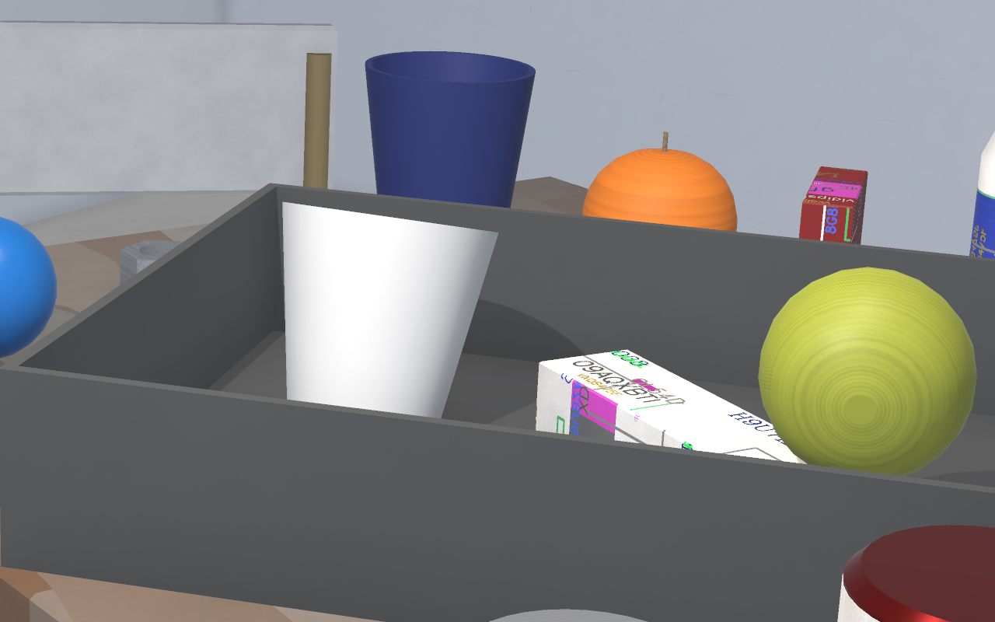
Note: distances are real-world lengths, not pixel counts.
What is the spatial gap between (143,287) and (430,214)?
7.36 inches

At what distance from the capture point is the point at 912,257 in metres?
0.981

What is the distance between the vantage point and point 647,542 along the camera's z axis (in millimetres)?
727

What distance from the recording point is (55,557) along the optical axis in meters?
0.779

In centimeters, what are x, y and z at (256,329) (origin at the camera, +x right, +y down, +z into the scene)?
(-11.4, 0.9, 103.2)

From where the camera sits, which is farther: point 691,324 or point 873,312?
point 691,324

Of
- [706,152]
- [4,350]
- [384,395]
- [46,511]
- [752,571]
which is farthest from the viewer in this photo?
[706,152]

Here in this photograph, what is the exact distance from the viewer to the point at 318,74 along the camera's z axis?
2.420 metres

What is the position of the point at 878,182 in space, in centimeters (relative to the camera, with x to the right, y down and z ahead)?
(78.2, -26.5, 448.9)

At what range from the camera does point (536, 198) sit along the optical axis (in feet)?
4.449

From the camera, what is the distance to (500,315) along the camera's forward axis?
103.1 cm

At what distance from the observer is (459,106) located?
113.3 cm

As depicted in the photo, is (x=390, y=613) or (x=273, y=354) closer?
(x=390, y=613)

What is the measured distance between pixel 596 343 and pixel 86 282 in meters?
0.282

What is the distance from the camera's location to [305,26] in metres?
2.419

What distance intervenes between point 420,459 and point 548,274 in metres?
0.296

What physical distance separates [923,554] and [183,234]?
0.744 metres
